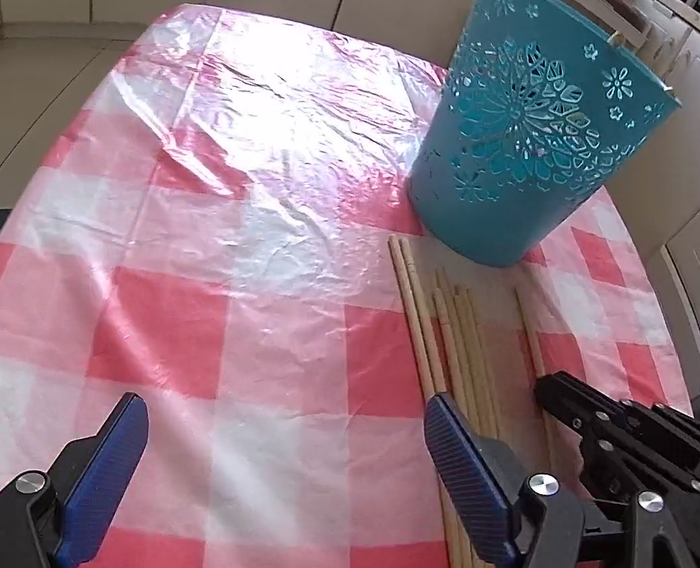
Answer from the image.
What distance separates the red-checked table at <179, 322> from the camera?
16.8 cm
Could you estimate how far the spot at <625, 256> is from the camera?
34.9 cm
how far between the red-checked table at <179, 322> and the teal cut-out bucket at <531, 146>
18.6 cm
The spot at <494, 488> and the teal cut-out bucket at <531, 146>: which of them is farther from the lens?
The teal cut-out bucket at <531, 146>
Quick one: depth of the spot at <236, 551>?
12.4 cm
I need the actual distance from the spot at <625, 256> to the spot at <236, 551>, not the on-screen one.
40.6 cm
